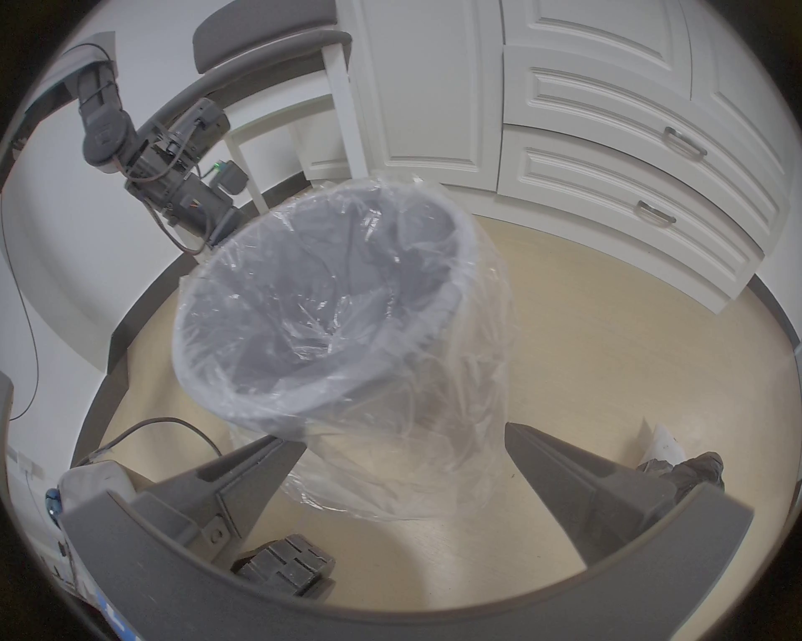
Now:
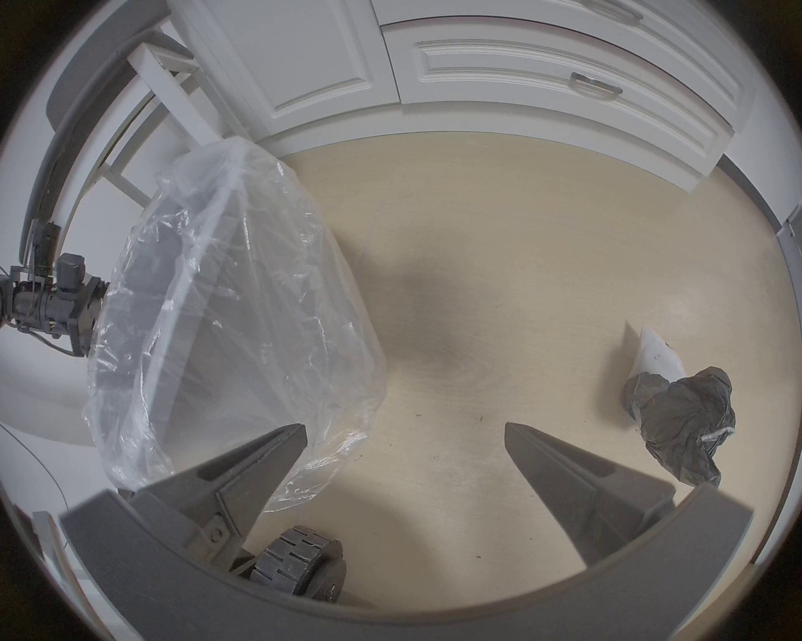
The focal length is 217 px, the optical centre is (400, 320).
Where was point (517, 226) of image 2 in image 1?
[570, 322]
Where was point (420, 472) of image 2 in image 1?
[443, 513]
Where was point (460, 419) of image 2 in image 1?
[493, 472]
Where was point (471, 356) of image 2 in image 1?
[515, 419]
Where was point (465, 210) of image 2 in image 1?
[530, 299]
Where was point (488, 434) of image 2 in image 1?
[515, 491]
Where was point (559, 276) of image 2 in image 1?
[597, 371]
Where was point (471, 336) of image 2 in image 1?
[518, 403]
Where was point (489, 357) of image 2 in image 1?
[529, 424]
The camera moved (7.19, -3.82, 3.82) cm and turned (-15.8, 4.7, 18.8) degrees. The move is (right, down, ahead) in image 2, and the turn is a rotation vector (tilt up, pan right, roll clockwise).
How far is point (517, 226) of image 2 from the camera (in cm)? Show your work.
Same point in image 1: (570, 322)
Lens distortion: too large to triangulate
Depth ≈ 29.6 cm
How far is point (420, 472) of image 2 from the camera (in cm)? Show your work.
Same point in image 1: (443, 513)
Lens distortion: too large to triangulate
Depth ≈ 22.6 cm
